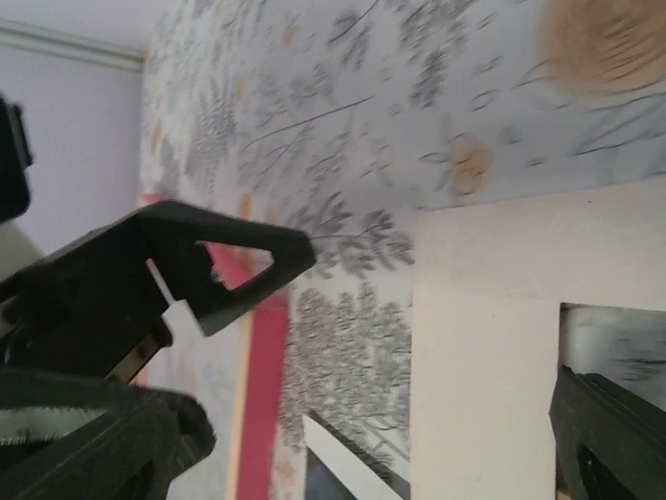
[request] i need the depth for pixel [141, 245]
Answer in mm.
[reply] 201 millimeters
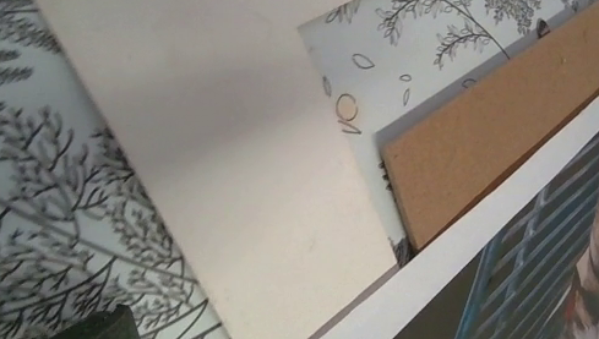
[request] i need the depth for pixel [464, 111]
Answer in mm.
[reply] 169 millimeters
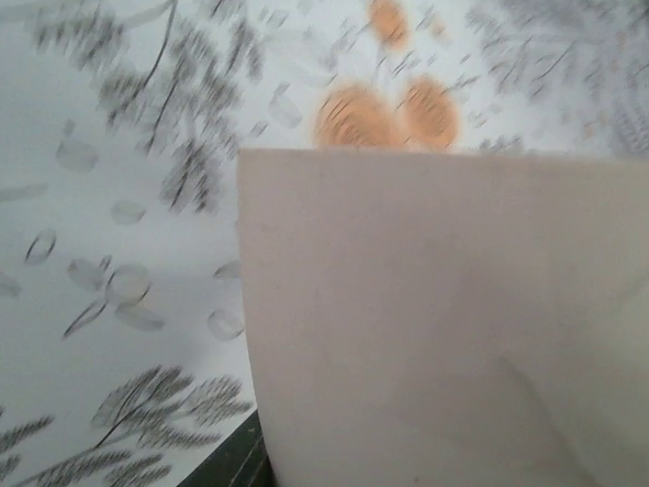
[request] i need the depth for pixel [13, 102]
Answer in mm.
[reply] 101 millimeters
